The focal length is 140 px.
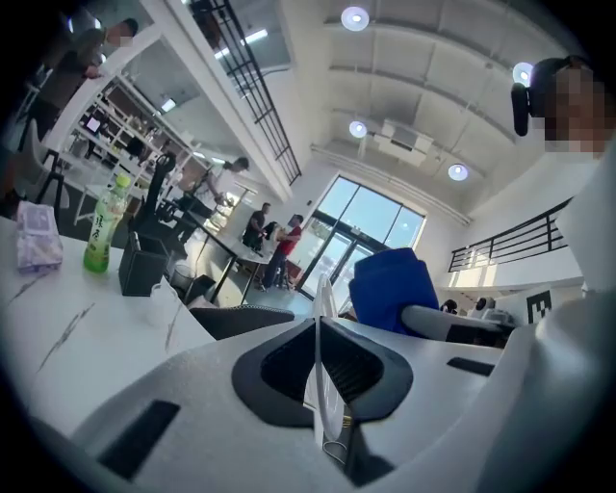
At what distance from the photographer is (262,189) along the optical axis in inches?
212.71

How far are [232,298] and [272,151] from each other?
3.953m

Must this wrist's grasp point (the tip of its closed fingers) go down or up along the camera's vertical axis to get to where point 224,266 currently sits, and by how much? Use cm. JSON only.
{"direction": "down", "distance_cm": 36.6}

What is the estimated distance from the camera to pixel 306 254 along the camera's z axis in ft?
15.732

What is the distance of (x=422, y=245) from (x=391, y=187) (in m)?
2.285

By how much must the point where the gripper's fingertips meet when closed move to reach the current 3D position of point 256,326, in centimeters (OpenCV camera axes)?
(-21.6, 24.0, 36.2)

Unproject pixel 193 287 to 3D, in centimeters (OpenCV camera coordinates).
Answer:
(-114.5, 39.2, 113.8)

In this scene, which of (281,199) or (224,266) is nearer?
(224,266)

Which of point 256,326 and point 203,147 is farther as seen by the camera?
point 203,147

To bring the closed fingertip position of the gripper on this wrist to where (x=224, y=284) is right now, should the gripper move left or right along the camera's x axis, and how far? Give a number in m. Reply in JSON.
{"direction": "left", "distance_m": 1.459}

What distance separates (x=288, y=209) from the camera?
4.981 meters

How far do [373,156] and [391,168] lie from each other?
0.812 metres

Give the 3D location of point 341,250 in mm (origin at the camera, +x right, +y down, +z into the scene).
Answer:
(899, 142, 4711)

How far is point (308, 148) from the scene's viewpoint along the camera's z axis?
4.902m

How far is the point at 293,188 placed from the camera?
16.952ft

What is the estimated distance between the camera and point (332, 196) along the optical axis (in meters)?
5.173

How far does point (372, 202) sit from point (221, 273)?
5.017 m

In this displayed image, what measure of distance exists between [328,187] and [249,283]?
438.9 cm

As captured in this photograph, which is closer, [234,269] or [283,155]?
[234,269]

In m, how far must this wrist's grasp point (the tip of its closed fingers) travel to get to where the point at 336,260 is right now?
4.631

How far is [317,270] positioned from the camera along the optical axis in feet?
15.337

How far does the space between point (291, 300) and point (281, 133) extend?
4.679 m

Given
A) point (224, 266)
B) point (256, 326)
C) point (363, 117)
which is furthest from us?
point (363, 117)

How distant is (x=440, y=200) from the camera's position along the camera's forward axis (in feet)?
12.538

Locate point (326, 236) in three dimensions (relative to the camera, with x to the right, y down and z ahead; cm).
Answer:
(43.8, -34.0, 485.3)

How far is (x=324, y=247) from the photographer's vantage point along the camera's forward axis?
4782 mm

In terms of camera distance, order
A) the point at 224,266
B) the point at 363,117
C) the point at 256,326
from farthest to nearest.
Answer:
the point at 363,117, the point at 224,266, the point at 256,326
